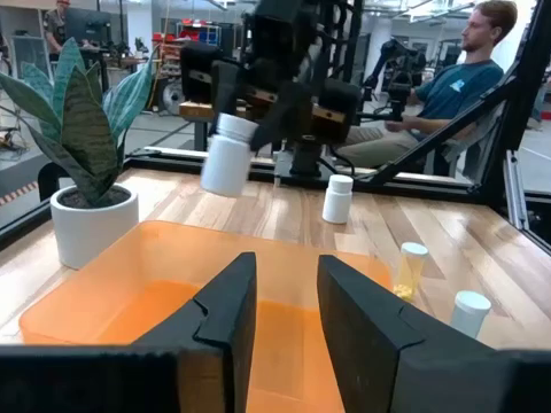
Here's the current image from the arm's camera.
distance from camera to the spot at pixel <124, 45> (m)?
Around 4.160 meters.

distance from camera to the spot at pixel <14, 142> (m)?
Around 3.563 meters.

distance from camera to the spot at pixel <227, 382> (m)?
Around 0.063 meters.

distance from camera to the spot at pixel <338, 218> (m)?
Around 0.605 meters.

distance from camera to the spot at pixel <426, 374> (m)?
Around 0.051 meters.

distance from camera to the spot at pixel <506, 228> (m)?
Around 0.647 meters.

